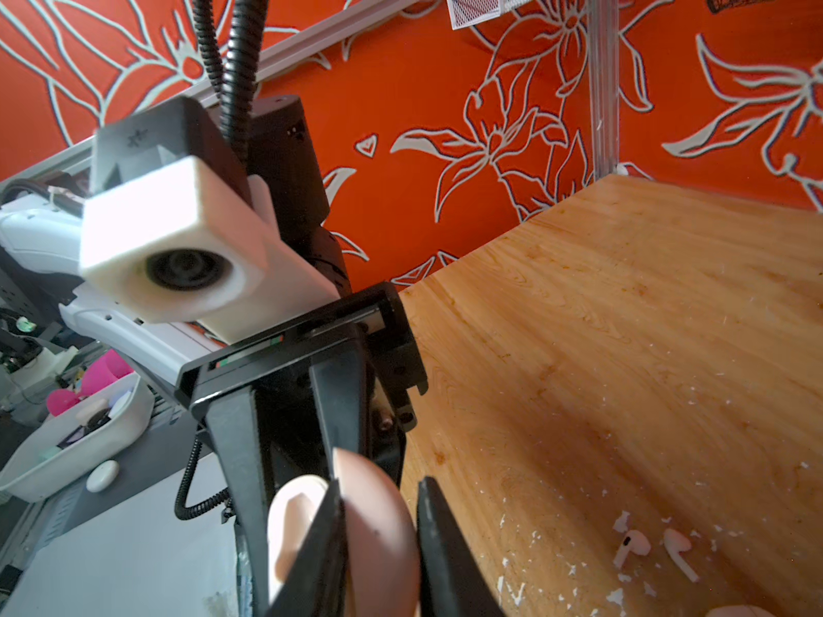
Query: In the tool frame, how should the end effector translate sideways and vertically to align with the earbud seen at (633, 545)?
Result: 20.2 centimeters right, then 20.4 centimeters down
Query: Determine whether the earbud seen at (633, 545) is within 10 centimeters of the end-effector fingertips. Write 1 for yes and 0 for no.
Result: 0
